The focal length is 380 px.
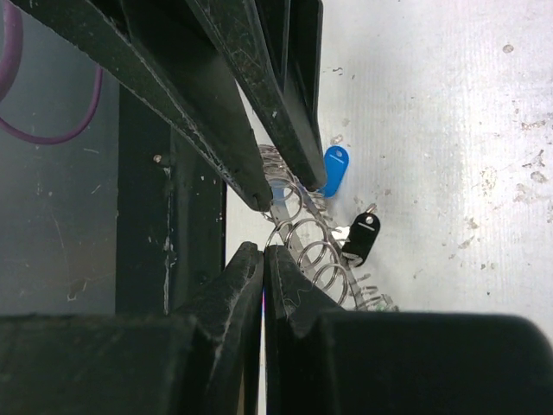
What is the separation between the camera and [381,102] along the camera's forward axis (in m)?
0.317

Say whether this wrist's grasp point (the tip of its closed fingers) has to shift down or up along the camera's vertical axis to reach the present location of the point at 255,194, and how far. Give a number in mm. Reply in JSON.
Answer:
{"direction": "up", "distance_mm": 23}

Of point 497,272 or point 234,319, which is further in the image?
point 497,272

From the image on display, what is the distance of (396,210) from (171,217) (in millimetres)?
223

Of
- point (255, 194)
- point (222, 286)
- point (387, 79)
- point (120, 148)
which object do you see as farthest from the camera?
point (120, 148)

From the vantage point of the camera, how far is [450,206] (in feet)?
0.972

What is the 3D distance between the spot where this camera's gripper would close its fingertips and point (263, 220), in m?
0.204

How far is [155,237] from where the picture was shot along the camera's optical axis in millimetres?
397

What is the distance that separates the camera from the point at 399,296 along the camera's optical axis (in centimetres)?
30.8

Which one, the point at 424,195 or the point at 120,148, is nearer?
the point at 424,195

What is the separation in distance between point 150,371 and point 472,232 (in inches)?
11.97

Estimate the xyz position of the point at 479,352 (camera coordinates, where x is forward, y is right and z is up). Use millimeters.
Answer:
(32, 18, -13)

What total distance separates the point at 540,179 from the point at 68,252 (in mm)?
479

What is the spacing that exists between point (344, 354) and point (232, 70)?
9.8 cm

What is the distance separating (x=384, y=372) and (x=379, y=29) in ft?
1.119

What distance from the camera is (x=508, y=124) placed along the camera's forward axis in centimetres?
28.3

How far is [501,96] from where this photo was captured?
0.936ft

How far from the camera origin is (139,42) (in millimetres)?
113

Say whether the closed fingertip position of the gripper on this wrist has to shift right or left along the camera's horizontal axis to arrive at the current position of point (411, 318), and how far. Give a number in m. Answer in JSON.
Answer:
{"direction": "right", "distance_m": 0.018}

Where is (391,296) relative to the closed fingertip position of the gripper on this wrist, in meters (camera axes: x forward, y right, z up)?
(0.161, 0.101, -0.055)

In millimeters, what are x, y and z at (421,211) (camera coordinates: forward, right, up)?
(304, 117, -3)

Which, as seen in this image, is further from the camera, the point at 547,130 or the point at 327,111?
the point at 327,111

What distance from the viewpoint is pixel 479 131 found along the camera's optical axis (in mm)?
290

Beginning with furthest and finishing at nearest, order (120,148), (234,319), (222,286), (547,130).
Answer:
(120,148), (547,130), (222,286), (234,319)

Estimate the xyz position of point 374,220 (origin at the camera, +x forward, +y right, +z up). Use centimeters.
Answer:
(31.4, 8.2, -1.0)

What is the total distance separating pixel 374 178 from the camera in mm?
318

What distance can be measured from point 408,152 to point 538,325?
6.26 inches
